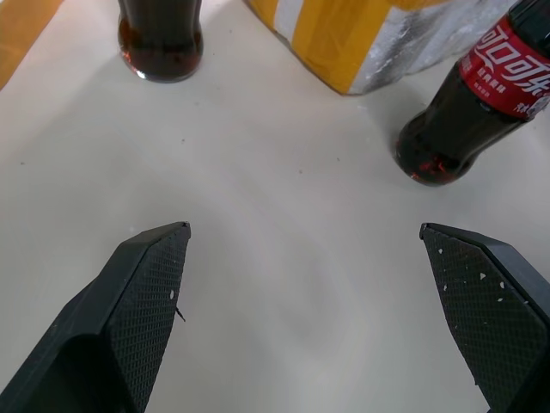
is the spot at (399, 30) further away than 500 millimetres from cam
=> No.
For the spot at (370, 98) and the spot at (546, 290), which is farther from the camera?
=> spot at (370, 98)
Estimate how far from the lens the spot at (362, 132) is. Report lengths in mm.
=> 252
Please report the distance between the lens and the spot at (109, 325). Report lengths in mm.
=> 58
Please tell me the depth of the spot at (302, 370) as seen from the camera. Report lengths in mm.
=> 168
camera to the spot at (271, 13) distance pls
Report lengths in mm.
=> 272
